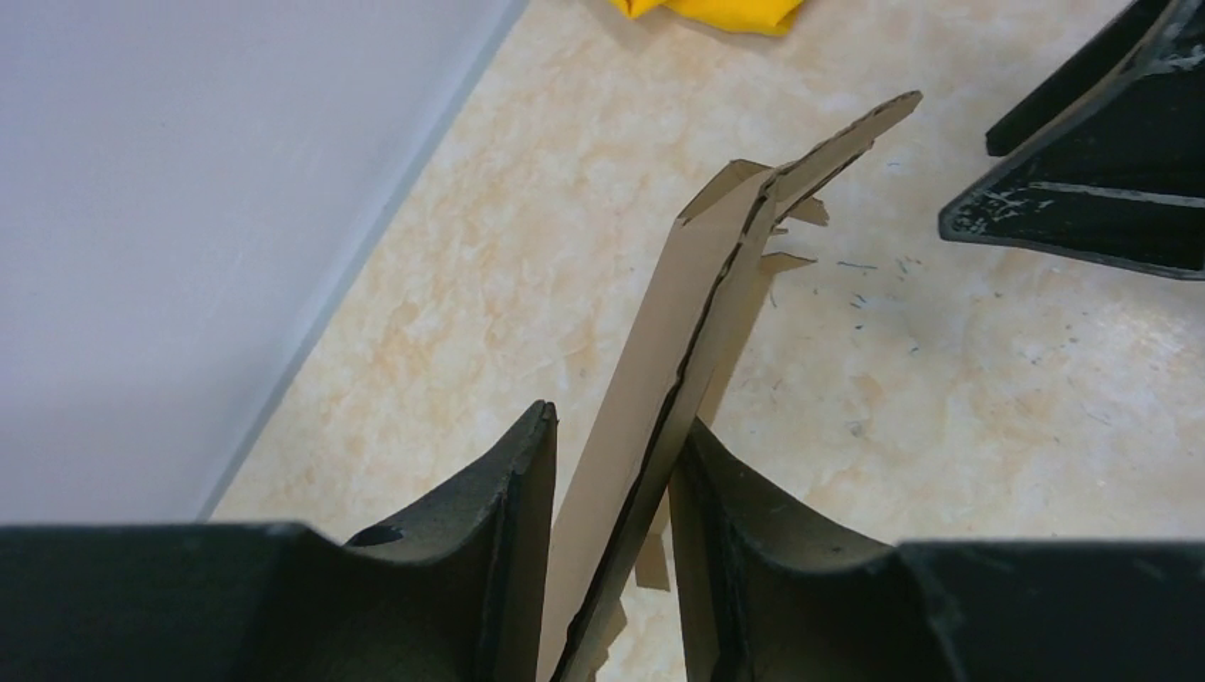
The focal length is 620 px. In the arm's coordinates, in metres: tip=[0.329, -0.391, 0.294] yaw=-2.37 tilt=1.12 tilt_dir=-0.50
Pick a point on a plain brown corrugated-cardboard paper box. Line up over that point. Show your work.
Plain brown corrugated-cardboard paper box: pixel (705, 276)
Where the gripper would land: (834, 435)
Error right in the image ~ 0.031 m, after correcting for the viewing angle (in raw pixels, the point is left of the landing spot)
Error up in the image ~ 0.028 m
Image right, in the arm's axes = (cos(yaw), sin(yaw)) = (cos(-2.37), sin(-2.37)) = (-0.717, -0.697)
Image up, in the arm's axes = (-sin(yaw), cos(yaw)) = (0.697, -0.717)
Move = error right * image right + error up * image up = 0.031 * (-0.717, -0.697) + 0.028 * (0.697, -0.717) = (-0.003, -0.042) m
New position = tip + move = (0.329, -0.391) + (-0.003, -0.042) = (0.326, -0.433) m
Length of the move = sqrt((-0.003)**2 + (-0.042)**2) = 0.042 m
Lined up before moving (within 0.02 m)? 0.042 >= 0.02, so no
